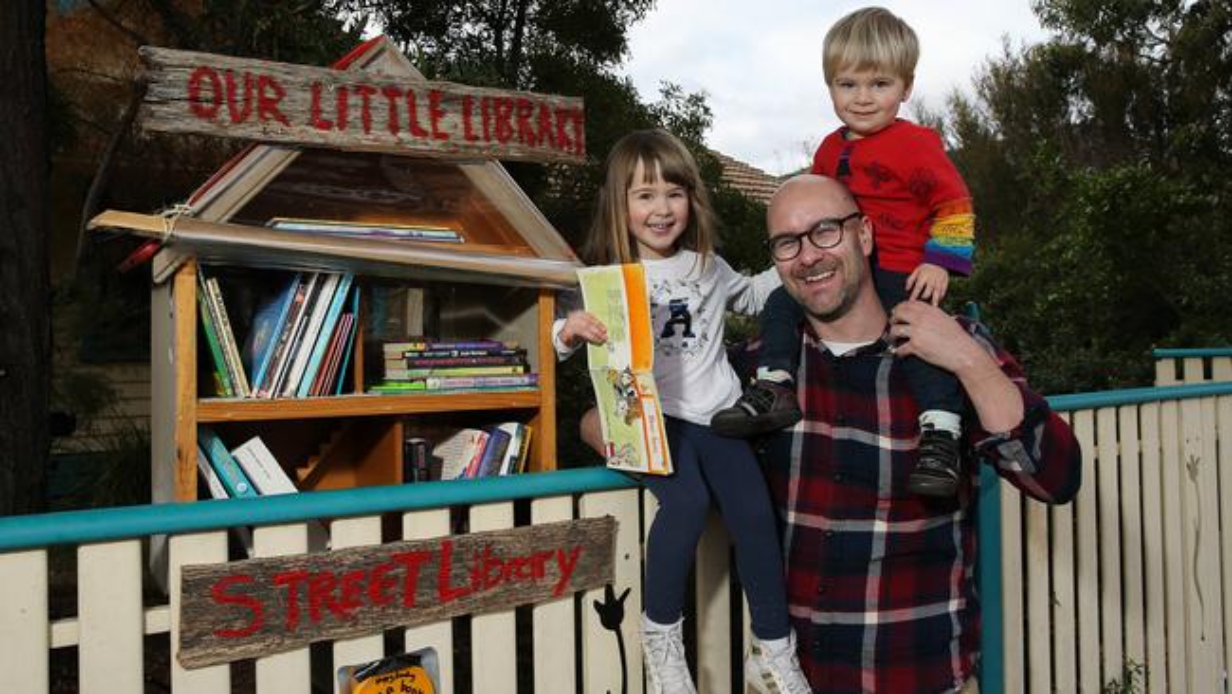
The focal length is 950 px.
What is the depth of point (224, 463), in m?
2.662
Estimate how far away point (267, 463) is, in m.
2.719
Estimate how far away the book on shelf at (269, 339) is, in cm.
278.3
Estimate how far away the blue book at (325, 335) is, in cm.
281.2
